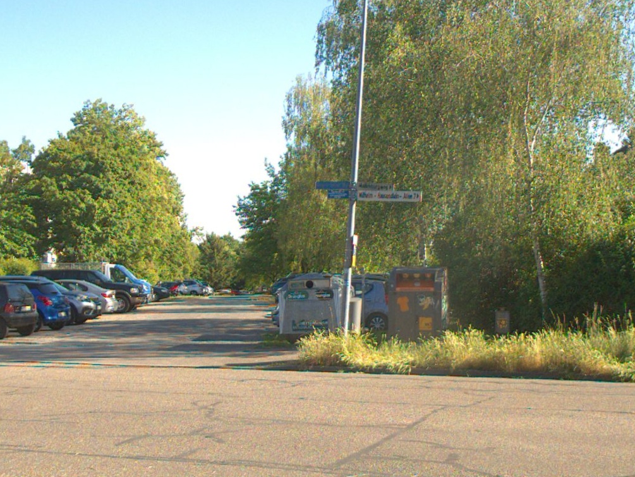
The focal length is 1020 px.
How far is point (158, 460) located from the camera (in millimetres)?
8677

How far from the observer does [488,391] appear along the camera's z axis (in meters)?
15.0

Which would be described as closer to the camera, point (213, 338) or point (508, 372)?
point (508, 372)

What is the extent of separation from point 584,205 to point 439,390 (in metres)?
9.48

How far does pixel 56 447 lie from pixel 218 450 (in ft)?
5.16

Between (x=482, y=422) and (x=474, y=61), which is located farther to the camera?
(x=474, y=61)

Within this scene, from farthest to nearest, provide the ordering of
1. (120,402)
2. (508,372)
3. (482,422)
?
(508,372) → (120,402) → (482,422)

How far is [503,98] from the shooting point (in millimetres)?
23243

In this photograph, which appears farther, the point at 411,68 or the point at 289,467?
the point at 411,68

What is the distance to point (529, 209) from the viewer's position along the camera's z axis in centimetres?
2340

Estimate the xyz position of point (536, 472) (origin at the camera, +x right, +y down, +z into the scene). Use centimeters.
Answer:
(179, 181, 828)

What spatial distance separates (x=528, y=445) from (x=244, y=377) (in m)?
8.57

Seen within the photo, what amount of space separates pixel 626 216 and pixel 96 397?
16.3 metres

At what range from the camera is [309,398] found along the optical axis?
45.1 feet

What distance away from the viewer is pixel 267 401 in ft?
44.0

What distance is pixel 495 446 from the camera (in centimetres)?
959

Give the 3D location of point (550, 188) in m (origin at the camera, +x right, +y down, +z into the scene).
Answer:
(5.27, -1.08, 23.24)

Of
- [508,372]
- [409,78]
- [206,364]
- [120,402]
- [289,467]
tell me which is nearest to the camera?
[289,467]

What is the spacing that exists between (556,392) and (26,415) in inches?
296

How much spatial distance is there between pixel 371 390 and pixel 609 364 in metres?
5.21

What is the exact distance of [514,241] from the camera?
24602 millimetres

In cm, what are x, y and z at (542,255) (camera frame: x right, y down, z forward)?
(534, 39, 2435)

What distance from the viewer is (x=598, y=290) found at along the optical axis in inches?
893
